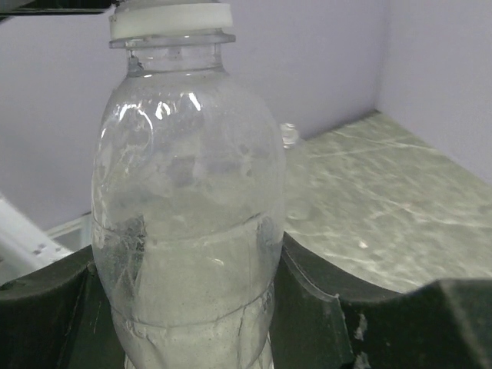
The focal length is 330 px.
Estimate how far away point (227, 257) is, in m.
0.082
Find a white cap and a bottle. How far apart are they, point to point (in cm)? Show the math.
White cap: at (166, 19), depth ≈ 7.5 cm
Bottle: at (188, 211), depth ≈ 7.7 cm
Difference across the image ≈ 4.4 cm
Depth difference = 7.7 - 7.5 = 0.2 cm
Total distance = sqrt(difference across the image^2 + depth difference^2) = sqrt(4.4^2 + 0.2^2) = 4.4 cm
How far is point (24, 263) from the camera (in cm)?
45.2
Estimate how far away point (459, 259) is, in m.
0.529
